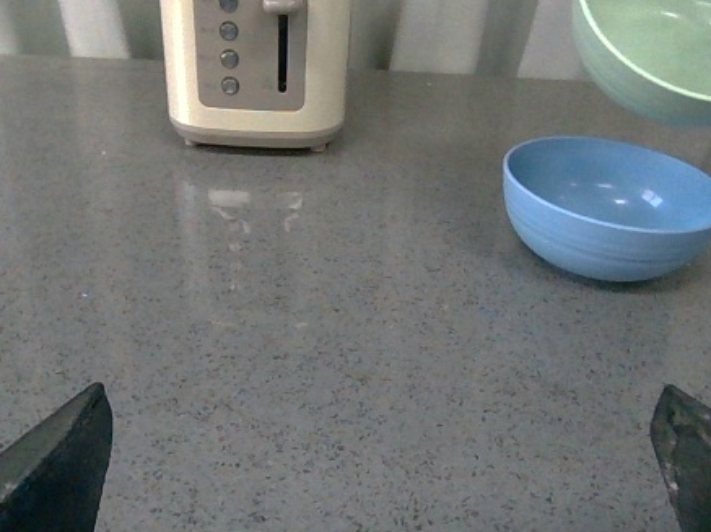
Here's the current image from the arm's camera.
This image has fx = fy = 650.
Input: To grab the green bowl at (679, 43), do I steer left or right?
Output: Right, as far as I can tell.
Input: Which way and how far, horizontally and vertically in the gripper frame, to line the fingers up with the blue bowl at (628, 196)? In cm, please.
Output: Shift 21.0 cm to the right and 11.0 cm down.
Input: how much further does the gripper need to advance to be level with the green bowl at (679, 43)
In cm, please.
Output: Looks like 34.1 cm.
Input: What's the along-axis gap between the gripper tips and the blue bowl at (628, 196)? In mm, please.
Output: That'd be 338 mm.
